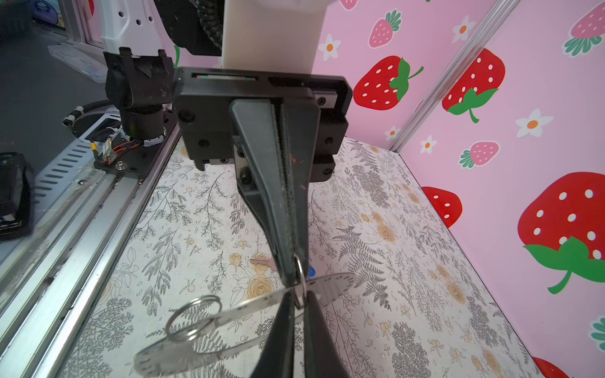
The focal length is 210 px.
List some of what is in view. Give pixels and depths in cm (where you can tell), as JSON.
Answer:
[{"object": "table", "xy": [392, 229], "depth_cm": 50.2}, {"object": "small split ring", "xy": [300, 278]}, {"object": "keyring", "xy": [334, 283]}]

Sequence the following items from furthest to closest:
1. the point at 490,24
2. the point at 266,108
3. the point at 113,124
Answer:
the point at 490,24 → the point at 113,124 → the point at 266,108

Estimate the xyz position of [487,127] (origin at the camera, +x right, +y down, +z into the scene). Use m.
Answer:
(0.518, -0.145, 0.581)

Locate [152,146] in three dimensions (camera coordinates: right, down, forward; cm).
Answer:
(-27.0, -6.4, 39.1)

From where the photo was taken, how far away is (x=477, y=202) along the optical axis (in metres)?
0.571

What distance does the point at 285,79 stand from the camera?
0.121 metres

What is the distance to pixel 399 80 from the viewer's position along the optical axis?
0.700 m

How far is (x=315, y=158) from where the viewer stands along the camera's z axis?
0.157 meters

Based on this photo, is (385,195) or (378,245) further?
(385,195)

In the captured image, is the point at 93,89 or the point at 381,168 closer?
the point at 93,89

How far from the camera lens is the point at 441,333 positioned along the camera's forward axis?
0.364 meters

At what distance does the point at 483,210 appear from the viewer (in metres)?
0.555

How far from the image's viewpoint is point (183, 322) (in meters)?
0.247

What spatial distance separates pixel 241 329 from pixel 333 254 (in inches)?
7.55

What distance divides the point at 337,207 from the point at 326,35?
459 mm

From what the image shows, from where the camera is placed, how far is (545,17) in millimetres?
504

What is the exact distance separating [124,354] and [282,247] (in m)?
0.252

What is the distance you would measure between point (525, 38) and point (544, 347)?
66.1 centimetres
